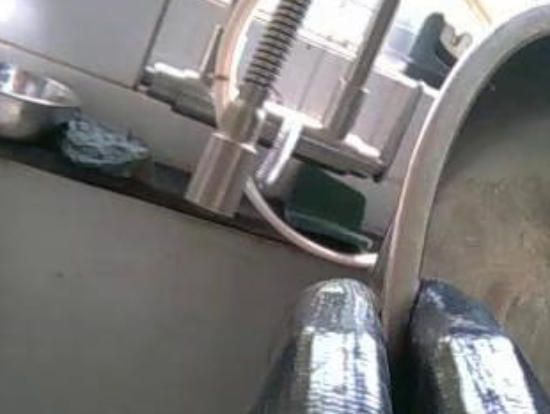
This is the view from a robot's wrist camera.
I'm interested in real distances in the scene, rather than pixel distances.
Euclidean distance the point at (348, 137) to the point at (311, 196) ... 61 mm
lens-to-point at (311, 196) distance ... 560 mm
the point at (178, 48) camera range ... 505 mm
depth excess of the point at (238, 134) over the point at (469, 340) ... 236 mm
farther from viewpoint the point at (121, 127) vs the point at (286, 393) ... the point at (121, 127)
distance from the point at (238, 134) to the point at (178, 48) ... 216 mm
